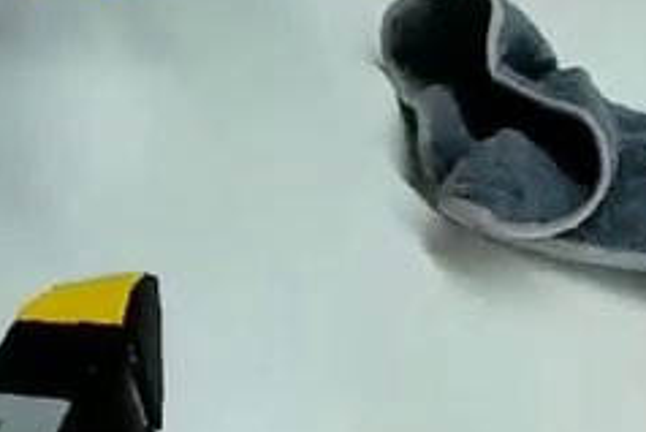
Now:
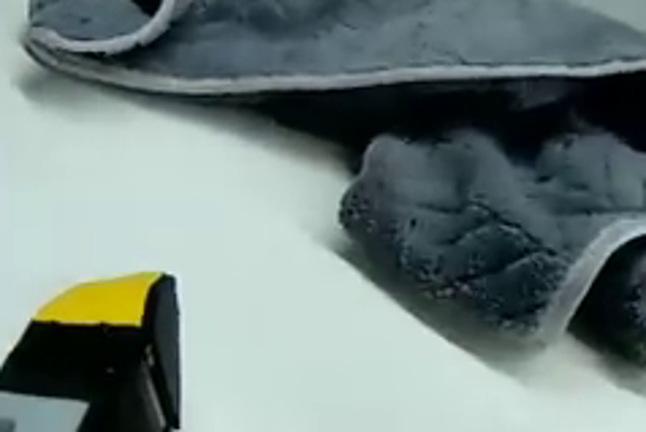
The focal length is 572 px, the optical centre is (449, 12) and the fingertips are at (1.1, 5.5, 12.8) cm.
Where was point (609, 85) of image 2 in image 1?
out of view
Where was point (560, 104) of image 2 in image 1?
out of view
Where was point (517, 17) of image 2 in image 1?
out of view
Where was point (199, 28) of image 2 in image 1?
[620, 188]
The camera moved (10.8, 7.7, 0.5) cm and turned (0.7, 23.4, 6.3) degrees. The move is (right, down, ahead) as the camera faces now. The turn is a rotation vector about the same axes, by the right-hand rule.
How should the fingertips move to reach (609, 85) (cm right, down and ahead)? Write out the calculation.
In image 1: out of view, so can't triangulate
Estimated depth ≈ 24.7 cm
Right of the camera ≈ 7.1 cm
Down from the camera ≈ 3.3 cm
From the fingertips = (right, down, depth) - fingertips = (7.1, 3.3, 24.7) - (1.1, 5.5, 12.8) = (6.0, -2.2, 11.9) cm
Would closing now pinch that exact spot? no
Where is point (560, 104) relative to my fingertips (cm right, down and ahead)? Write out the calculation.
In image 1: out of view, so can't triangulate
Estimated depth ≈ 24.8 cm
Right of the camera = (x - centre x) × depth / focal length = (560 - 449) × 24.8 / 572 = 4.8 cm
Down from the camera = (y - centre y) × depth / focal length = (104 - 12) × 24.8 / 572 = 4.0 cm
From the fingertips = (right, down, depth) - fingertips = (4.8, 4.0, 24.8) - (1.1, 5.5, 12.8) = (3.7, -1.5, 12.0) cm
Would closing now pinch that exact spot? no
